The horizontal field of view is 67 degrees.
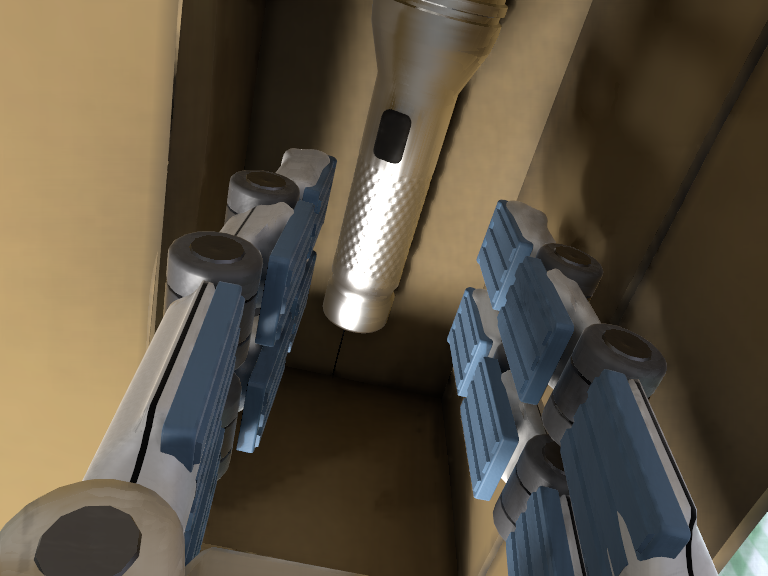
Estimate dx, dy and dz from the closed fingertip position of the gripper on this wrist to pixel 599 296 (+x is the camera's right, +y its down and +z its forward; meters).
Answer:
(0.055, 0.002, 0.008)

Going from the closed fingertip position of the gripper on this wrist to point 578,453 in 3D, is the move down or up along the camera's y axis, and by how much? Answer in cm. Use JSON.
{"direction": "down", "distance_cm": 2.7}

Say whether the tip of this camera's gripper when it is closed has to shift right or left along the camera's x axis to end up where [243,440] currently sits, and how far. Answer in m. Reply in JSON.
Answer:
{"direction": "left", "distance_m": 0.032}

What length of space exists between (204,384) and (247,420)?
0.05m

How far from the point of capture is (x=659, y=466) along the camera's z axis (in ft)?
0.25

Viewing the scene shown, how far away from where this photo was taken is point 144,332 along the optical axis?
5.97 inches

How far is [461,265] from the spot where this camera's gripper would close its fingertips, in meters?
0.12

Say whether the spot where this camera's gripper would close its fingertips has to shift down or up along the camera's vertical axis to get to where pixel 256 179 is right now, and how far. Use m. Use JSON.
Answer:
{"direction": "up", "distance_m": 0.023}

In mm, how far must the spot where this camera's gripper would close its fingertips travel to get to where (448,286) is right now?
127

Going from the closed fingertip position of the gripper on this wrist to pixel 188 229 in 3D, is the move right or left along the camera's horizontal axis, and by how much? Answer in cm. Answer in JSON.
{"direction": "left", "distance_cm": 5.7}

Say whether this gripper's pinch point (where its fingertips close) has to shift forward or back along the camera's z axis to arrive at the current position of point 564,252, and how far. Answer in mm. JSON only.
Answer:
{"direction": "back", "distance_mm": 18}

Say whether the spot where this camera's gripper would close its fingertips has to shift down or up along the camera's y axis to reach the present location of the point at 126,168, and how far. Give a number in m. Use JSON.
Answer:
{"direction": "up", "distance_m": 0.026}

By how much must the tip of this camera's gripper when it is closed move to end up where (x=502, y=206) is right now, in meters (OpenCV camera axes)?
(0.028, -0.022, 0.004)

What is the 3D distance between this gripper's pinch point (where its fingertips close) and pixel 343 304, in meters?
0.10

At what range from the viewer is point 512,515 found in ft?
0.38

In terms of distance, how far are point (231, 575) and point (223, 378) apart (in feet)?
0.10

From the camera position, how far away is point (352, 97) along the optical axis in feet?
0.76

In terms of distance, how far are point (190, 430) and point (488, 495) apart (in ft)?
0.27

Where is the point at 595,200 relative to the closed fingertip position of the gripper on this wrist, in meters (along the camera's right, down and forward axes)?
(0.060, -0.026, 0.024)

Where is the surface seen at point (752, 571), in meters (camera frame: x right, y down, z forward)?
(0.242, 0.186, 0.383)
